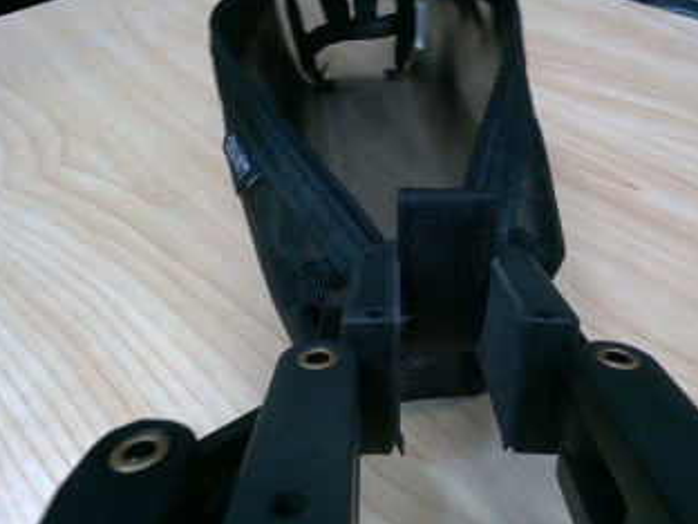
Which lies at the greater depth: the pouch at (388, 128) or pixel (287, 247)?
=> The pouch at (388, 128)
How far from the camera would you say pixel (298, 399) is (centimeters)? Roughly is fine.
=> About 6cm
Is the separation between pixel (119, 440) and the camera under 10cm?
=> Yes
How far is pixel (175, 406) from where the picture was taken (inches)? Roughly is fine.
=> About 6in
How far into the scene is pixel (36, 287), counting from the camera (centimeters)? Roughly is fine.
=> About 19cm
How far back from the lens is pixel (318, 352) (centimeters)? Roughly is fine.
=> About 7cm
